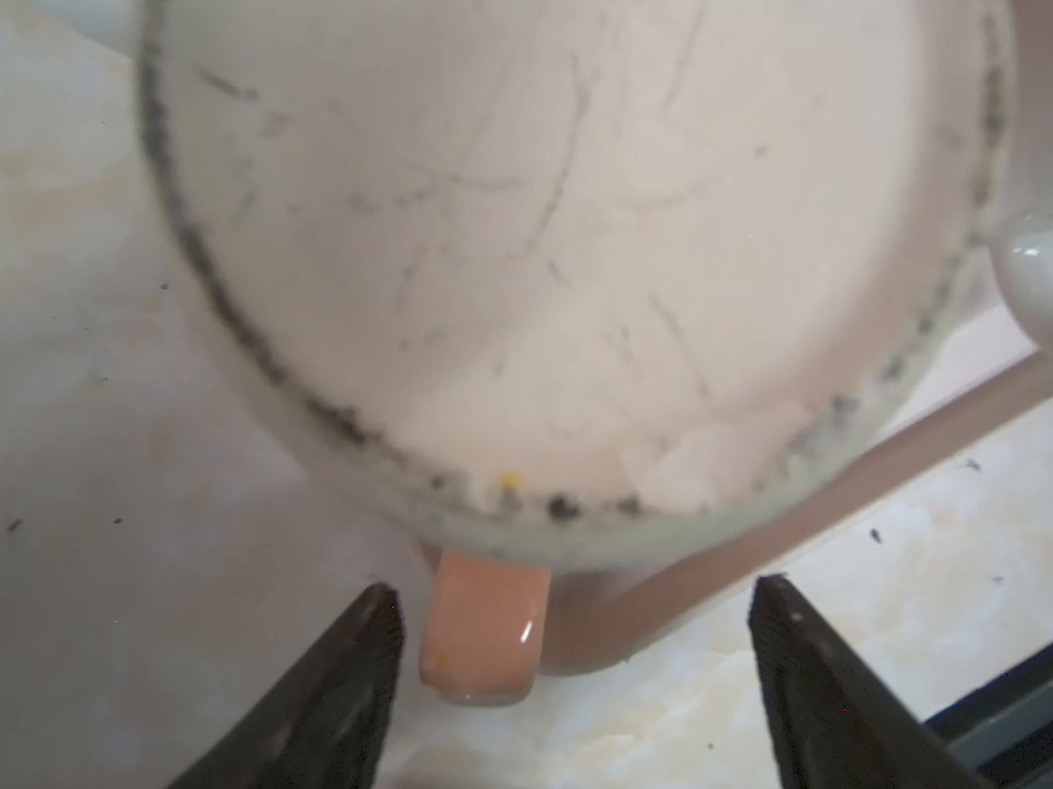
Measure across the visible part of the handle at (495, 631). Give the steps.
Physical size ≈ 1.8 cm
Endpoints: (426, 623), (543, 637)
Size in pixels = √((543 - 426)² + (637 - 623)²) = 118 px
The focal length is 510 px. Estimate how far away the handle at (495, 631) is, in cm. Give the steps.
Depth = focal length · physical size / size in pixels = 510 · 1.8 / 118 = 7.8 cm
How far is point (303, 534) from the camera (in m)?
0.132
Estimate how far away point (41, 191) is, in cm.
13.2
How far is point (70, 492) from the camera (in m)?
0.130
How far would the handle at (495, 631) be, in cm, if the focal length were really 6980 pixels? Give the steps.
Depth = focal length · physical size / size in pixels = 6980 · 1.8 / 118 = 106.5 cm
